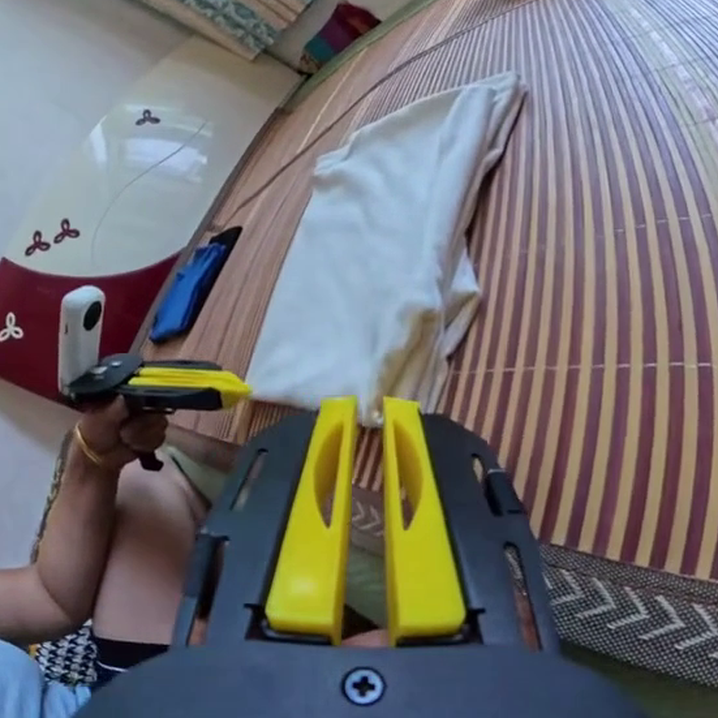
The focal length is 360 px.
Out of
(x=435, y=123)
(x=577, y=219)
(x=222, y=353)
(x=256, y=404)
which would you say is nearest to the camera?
(x=577, y=219)

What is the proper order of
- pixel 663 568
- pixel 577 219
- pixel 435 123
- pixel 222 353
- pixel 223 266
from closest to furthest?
pixel 663 568 → pixel 577 219 → pixel 435 123 → pixel 222 353 → pixel 223 266

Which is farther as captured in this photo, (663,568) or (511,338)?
(511,338)

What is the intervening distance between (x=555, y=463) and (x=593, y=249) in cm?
11.4

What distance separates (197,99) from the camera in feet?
4.156

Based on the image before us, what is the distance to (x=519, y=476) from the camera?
0.150m

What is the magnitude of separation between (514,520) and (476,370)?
0.131 m

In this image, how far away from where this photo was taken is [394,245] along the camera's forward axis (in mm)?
262

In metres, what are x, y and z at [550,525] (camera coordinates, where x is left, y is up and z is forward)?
(-0.080, -0.067, 0.127)

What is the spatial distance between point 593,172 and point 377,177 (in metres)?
0.210

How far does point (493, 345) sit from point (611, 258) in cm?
7.9

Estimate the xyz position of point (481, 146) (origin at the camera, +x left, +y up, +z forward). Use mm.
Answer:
(-89, 159, 241)

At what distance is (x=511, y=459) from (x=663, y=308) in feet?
0.324

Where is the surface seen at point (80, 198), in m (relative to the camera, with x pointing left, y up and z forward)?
(0.961, 0.589, 1.000)

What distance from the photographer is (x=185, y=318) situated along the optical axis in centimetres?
80.3

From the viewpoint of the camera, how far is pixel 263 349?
0.375 metres

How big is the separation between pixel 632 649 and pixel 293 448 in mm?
136

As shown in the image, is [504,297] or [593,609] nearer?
[593,609]

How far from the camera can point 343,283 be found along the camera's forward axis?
0.994ft

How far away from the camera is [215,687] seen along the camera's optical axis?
37mm

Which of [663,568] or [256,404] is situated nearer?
[663,568]

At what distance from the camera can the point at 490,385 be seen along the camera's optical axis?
0.185m

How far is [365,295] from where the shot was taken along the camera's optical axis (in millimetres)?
266
